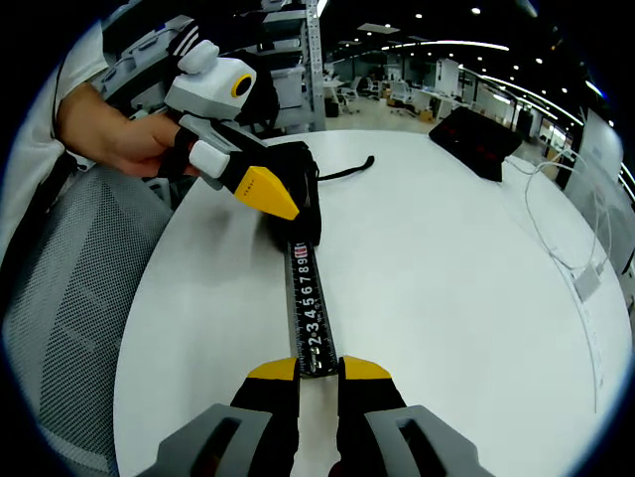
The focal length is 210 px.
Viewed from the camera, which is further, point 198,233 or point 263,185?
point 198,233

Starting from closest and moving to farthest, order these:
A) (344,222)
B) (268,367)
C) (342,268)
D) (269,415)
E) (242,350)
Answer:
(269,415)
(268,367)
(242,350)
(342,268)
(344,222)

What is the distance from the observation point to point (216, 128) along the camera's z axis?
153mm

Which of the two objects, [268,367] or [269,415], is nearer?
[269,415]

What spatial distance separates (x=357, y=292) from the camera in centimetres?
16.7

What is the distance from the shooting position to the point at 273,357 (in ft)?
0.442

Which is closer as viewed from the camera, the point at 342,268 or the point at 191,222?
the point at 342,268

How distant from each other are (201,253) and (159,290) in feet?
0.217

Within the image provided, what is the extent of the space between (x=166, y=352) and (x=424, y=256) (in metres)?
0.255

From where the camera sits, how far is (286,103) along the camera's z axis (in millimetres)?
992

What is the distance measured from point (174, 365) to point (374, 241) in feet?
0.715

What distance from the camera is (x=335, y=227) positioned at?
0.219m

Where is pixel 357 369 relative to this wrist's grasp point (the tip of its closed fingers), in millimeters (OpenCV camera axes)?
(13, -6, -38)

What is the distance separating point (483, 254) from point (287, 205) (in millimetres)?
209

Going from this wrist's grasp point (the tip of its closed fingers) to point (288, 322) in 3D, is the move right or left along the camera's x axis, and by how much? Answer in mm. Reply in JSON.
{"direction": "left", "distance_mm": 29}

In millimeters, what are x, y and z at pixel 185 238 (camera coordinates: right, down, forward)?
(-172, -17, 226)

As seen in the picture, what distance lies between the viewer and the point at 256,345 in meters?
0.141

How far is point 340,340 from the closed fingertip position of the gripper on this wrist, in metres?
0.019

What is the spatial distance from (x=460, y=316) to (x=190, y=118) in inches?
10.80

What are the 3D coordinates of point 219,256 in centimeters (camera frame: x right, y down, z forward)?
(-10.6, 0.5, 20.1)

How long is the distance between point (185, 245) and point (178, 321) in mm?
102

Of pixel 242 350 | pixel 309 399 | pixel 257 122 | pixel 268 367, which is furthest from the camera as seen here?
pixel 257 122

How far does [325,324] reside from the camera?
0.124 meters

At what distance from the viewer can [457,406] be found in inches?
3.76

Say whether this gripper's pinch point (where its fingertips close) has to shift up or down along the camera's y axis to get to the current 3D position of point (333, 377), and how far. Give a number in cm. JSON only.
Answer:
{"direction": "down", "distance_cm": 2.3}

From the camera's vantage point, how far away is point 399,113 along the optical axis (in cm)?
317.6

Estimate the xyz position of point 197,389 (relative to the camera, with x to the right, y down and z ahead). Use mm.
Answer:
(-94, 104, 115)
